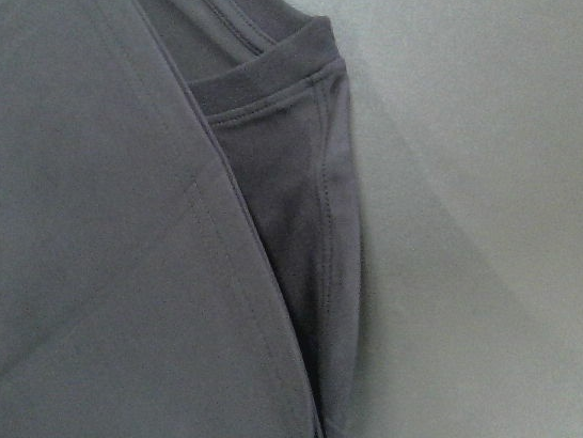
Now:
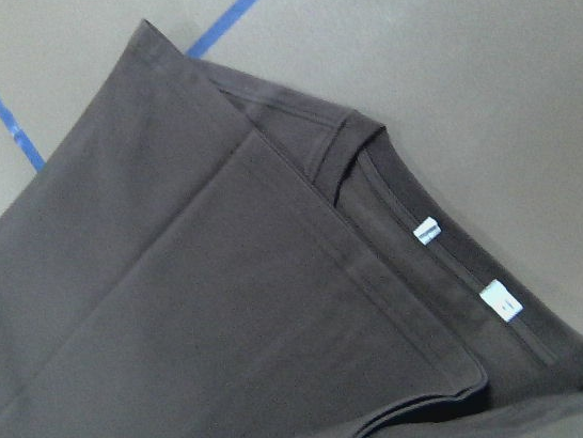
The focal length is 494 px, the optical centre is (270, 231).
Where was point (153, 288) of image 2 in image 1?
out of view
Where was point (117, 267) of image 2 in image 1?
out of view
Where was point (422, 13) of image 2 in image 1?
out of view
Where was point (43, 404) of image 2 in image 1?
out of view
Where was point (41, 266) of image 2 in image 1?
out of view
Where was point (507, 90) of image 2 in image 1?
out of view
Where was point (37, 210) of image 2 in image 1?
out of view
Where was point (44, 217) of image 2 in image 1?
out of view
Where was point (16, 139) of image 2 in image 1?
out of view
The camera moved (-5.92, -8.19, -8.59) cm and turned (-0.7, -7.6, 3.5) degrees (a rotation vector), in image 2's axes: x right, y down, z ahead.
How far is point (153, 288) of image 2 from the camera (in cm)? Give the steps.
In image 1: out of view, so can't triangulate
Estimated depth ≈ 34.0 cm
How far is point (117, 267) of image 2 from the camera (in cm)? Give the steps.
In image 1: out of view, so can't triangulate
Estimated depth ≈ 34.8 cm
